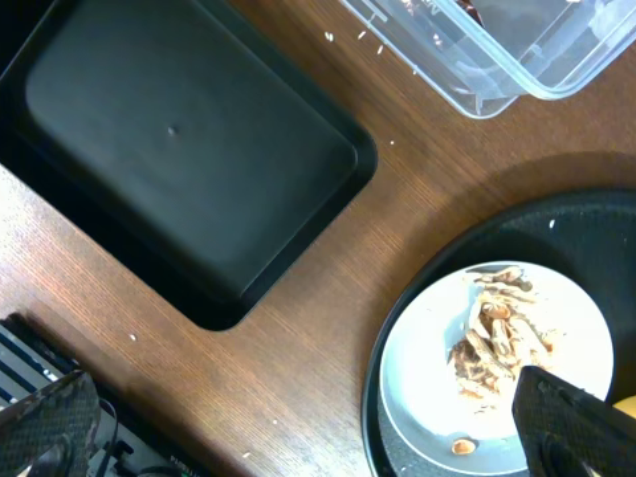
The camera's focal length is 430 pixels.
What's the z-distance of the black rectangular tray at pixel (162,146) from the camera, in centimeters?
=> 34.1 centimeters
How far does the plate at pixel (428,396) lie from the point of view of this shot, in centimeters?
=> 37.0 centimeters
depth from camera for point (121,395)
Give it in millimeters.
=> 378 millimeters
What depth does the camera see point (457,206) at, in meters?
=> 0.348 meters
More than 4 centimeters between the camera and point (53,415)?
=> yes
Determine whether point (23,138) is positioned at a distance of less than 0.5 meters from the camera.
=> yes
